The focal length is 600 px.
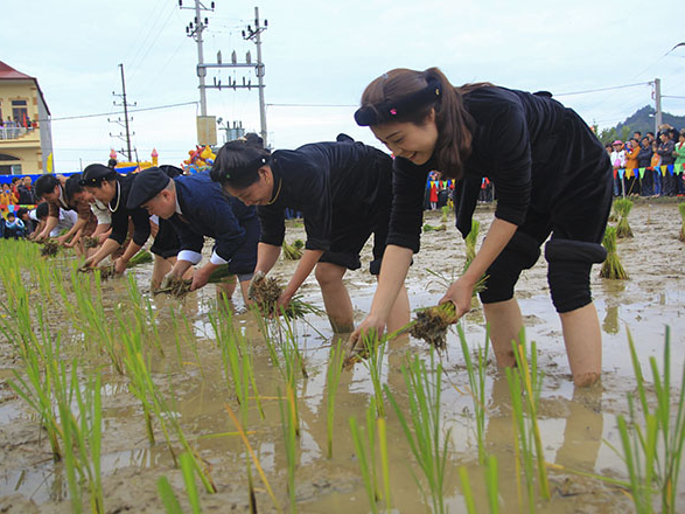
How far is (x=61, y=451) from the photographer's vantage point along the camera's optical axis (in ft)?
5.62

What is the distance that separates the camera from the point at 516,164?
1.78 metres

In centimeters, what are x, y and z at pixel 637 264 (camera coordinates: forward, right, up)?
(483, 237, -6)

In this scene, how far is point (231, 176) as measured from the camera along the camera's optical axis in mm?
2505

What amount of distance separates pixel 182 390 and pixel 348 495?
1072 mm

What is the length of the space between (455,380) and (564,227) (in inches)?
26.0

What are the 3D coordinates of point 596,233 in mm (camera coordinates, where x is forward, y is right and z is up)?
(2029, 858, 81)

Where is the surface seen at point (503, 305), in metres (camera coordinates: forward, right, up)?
(2.27, 0.61, -0.18)

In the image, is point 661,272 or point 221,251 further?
point 661,272

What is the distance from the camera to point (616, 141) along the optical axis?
12712 mm

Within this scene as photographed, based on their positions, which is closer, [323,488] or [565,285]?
[323,488]

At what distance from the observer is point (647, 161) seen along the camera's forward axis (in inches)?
484

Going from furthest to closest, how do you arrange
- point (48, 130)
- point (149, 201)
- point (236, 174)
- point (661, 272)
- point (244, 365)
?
point (48, 130), point (661, 272), point (149, 201), point (236, 174), point (244, 365)

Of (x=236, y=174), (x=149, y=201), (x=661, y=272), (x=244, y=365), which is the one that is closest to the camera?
(x=244, y=365)

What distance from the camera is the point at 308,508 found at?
4.40ft

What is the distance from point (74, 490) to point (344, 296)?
202cm

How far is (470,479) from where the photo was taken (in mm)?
1422

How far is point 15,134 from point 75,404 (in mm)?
36813

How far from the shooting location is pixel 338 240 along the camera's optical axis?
2930 millimetres

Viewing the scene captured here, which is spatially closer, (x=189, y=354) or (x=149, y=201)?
(x=189, y=354)

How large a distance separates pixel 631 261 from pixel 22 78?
123 feet

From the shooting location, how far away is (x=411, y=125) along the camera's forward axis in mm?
1713

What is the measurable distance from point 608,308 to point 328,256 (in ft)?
5.24
